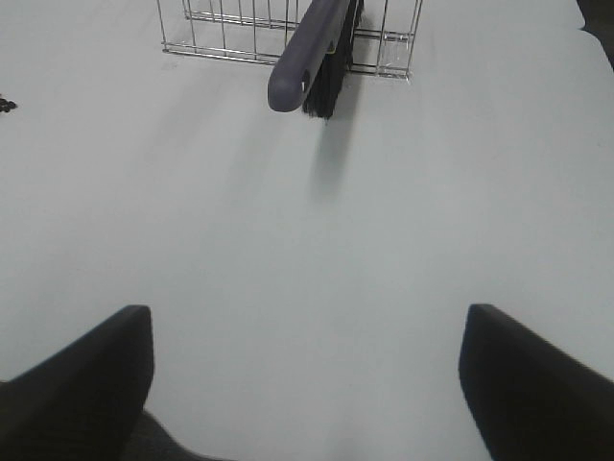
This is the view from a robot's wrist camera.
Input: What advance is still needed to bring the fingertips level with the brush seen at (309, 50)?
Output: Roughly 28.6cm.
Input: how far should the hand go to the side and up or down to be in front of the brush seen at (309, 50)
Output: Right by 0.8cm and up by 5.8cm.
